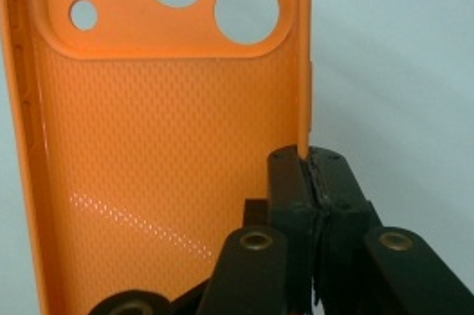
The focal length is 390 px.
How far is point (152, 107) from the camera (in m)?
0.09
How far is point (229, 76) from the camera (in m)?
0.09
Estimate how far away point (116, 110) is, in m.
0.09
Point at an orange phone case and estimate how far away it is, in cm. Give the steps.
Location: (157, 105)
Edges: (18, 151), (305, 151)
Apparent span = 305 − 18 = 287 px
Real span ≈ 6.4 cm
Distance from the camera = focal length × real span ÷ apparent span = 390 × 6.4 ÷ 287 = 8.7 cm
